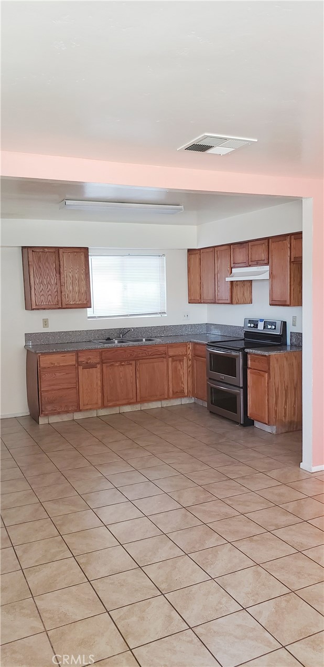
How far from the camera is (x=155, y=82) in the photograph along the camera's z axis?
208 cm

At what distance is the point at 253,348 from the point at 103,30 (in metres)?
4.07

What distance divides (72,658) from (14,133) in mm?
2485

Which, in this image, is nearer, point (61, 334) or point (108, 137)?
point (108, 137)

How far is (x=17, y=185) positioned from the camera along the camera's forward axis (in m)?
4.05

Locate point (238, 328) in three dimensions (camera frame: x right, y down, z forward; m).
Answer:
(0.99, -0.06, 6.63)

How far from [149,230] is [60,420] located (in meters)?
2.69

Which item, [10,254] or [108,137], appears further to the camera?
[10,254]

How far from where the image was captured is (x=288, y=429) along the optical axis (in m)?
5.32

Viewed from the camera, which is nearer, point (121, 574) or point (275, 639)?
point (275, 639)

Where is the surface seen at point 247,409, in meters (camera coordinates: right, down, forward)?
(0.93, 0.82, 5.51)

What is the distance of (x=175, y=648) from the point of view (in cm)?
221

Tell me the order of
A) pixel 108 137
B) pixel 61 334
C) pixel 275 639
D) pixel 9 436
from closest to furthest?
pixel 275 639 < pixel 108 137 < pixel 9 436 < pixel 61 334

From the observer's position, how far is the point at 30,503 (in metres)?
3.74

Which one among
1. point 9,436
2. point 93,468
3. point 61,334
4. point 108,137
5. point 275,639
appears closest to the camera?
point 275,639

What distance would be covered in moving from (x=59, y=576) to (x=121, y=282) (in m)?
4.55

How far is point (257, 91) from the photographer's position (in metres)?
2.23

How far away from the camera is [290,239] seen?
17.1 feet

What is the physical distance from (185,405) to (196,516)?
128 inches

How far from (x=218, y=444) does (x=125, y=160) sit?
9.42 ft

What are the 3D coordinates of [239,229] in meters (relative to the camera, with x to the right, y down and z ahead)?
(0.91, -1.22, 6.00)

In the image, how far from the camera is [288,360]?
205 inches

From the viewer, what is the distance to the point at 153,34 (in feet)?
5.59
